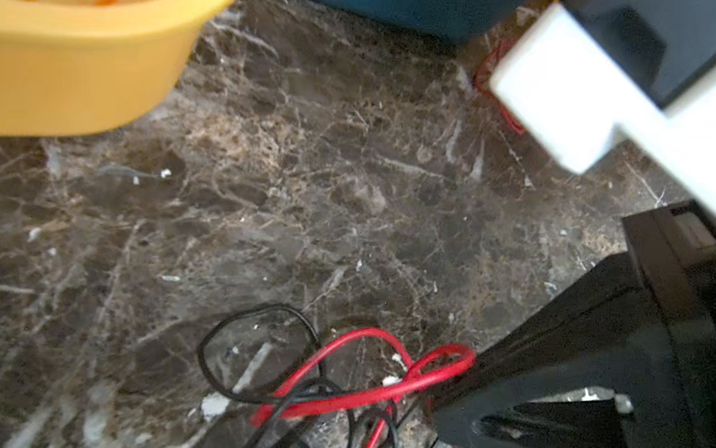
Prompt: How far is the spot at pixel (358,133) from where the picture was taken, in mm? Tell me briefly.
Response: The depth of the spot at pixel (358,133) is 195 mm.

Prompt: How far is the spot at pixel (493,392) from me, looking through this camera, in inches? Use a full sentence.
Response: Seen from the camera, the spot at pixel (493,392) lies at a depth of 5.6 in.

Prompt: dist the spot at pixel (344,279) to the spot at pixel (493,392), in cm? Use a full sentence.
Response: Taking depth into account, the spot at pixel (344,279) and the spot at pixel (493,392) are 6.3 cm apart.

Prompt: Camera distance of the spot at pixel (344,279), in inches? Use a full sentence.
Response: From the lens, the spot at pixel (344,279) is about 6.8 in away.

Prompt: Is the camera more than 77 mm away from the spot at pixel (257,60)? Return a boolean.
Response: True

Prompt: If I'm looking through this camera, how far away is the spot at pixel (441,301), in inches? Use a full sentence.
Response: Looking through the camera, the spot at pixel (441,301) is about 7.6 in away.

